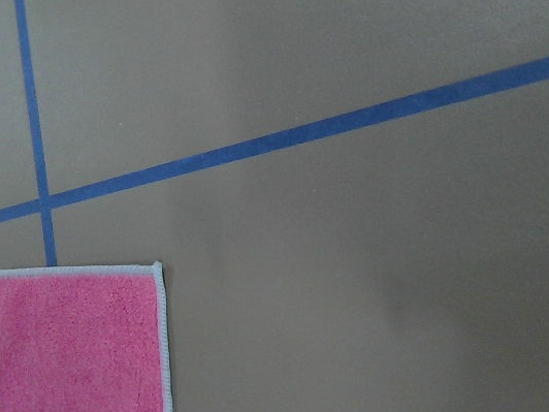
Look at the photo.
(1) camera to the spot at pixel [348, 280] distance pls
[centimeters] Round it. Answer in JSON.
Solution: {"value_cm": 26}
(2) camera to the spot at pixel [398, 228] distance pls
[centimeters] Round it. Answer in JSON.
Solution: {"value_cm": 25}
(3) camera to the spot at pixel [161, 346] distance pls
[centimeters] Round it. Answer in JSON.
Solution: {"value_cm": 31}
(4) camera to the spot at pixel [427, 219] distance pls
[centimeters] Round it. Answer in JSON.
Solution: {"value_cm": 25}
